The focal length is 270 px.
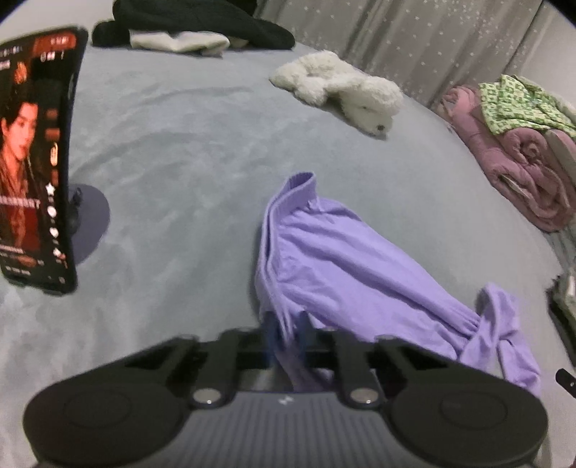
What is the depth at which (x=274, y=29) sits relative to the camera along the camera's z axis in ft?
2.261

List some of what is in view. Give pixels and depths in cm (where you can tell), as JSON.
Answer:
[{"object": "plush toy", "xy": [342, 90], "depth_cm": 42.6}, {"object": "propped phone", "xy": [36, 158]}]

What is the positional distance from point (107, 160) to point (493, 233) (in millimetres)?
652

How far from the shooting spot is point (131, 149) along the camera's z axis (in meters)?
0.222

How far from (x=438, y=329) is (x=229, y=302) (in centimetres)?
17.8

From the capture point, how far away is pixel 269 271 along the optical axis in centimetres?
17.3

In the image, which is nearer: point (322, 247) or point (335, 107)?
point (322, 247)

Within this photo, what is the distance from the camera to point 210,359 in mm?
76

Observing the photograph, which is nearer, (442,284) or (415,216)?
(442,284)

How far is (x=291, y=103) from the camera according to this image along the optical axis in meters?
0.422

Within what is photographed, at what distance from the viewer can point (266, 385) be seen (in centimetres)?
13.9

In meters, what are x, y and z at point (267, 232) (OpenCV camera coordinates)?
(-0.014, -0.015, 0.197)

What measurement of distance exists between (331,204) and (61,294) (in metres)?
0.228

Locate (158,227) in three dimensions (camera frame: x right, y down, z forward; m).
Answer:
(-0.096, -0.019, 0.186)

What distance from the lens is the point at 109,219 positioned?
0.175 m

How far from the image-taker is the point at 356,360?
0.077m

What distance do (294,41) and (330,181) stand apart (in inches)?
35.10

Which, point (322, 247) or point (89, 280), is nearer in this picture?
point (89, 280)
